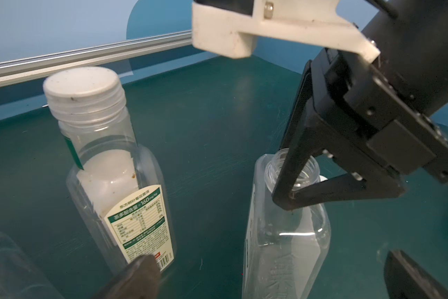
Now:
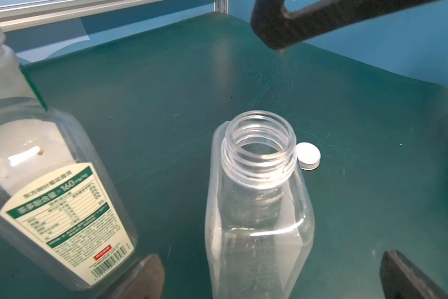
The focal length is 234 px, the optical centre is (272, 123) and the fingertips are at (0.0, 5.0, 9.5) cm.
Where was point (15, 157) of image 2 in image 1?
[118, 178]
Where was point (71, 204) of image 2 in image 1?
[143, 216]
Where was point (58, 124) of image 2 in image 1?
[142, 155]
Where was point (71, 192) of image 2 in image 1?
[146, 206]
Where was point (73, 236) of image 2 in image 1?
[139, 241]
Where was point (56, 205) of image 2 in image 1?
[135, 215]
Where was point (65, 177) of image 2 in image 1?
[145, 194]
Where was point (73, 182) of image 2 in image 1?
[148, 199]
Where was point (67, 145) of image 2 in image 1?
[147, 171]
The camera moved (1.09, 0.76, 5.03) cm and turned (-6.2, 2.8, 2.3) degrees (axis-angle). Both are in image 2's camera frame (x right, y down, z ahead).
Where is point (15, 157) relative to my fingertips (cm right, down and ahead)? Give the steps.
In image 1: (118, 178)
Lens distortion: small
With the camera's turn undone = (118, 178) rotated by (6.2, -2.8, -2.3) degrees = (106, 160)
Parallax in x = 106 − 15 = 91 px
Pixels from centre = 106 − 272 = -166 px
Depth = (focal length × move right − pixels from centre × move ahead) ÷ parallax = (234 × 1.09 − (-166) × 5.03) ÷ 91 = (255.06 − (-834.98)) ÷ 91 = 1090.04 ÷ 91 = 12.0 cm
Right of the camera = (x − centre x) × depth ÷ focal length = (15 − 272) × 12.0 ÷ 234 = -13.2 cm
Down from the camera = (y − centre y) × depth ÷ focal length = (157 − 123) × 12.0 ÷ 234 = 1.7 cm
From the fingertips = (right, down, depth) − fingertips = (-13.2, 1.7, 12.0) − (0.0, 5.0, 9.5) = (-13.2, -3.3, 2.5) cm
Between the fingers? no
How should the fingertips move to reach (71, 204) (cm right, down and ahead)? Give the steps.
In image 1: (143, 216)
Lens distortion: small
With the camera's turn undone = (143, 216) rotated by (6.2, -2.8, -2.3) degrees = (136, 195)
Parallax in x = 136 − 71 = 65 px
Pixels from centre = 136 − 272 = -136 px
Depth = (focal length × move right − pixels from centre × move ahead) ÷ parallax = (234 × 1.09 − (-136) × 5.03) ÷ 65 = (255.06 − (-684.08)) ÷ 65 = 939.14 ÷ 65 = 14.4 cm
Right of the camera ≈ -12.4 cm
Down from the camera ≈ 4.6 cm
From the fingertips = (right, down, depth) − fingertips = (-12.4, 4.6, 14.4) − (0.0, 5.0, 9.5) = (-12.4, -0.4, 4.9) cm
Between the fingers? no
